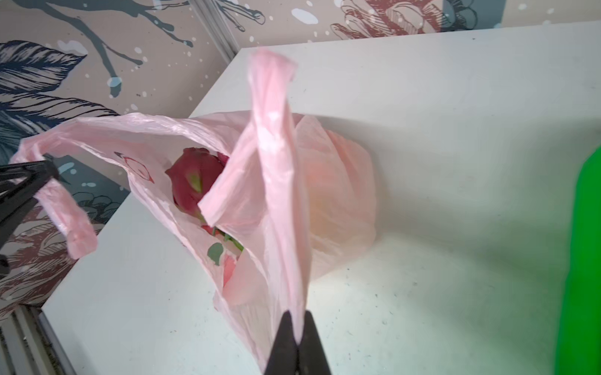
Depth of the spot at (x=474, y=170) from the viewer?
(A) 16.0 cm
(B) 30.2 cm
B
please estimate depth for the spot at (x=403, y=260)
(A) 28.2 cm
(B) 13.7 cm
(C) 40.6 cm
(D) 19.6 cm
A
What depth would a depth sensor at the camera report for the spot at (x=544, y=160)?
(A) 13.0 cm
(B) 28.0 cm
B
